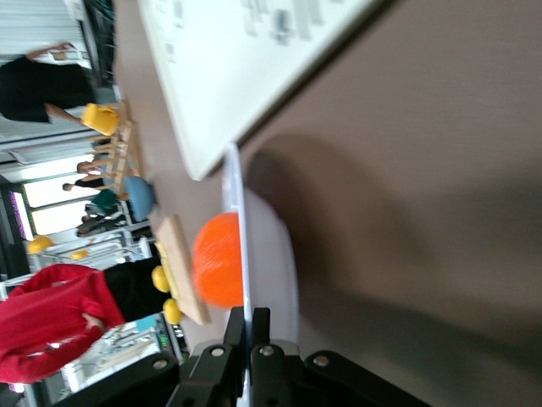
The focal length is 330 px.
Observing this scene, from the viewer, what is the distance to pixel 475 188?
119 millimetres

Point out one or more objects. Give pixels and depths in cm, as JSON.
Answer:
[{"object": "orange", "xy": [218, 259], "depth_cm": 21.7}]

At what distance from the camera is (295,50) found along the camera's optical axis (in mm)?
188

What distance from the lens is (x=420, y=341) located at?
16.3 centimetres

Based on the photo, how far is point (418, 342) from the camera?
16.3cm

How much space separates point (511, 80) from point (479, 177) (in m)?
0.033

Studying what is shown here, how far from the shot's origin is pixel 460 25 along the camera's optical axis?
110mm

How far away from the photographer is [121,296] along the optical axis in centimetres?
156.3

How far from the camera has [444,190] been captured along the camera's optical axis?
13.1 centimetres

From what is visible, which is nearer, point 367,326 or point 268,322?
point 268,322

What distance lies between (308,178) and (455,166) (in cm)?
10.1

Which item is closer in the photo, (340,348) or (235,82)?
(340,348)

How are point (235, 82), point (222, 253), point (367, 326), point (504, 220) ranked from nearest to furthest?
point (504, 220), point (367, 326), point (222, 253), point (235, 82)

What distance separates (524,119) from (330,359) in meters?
0.098

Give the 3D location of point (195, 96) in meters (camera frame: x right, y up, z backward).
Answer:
(-0.087, 0.122, -0.366)

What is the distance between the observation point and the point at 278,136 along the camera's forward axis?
0.770 feet

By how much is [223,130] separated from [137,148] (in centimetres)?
74.6

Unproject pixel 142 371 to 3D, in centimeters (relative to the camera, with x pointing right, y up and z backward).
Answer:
(-4.2, -5.3, -10.4)
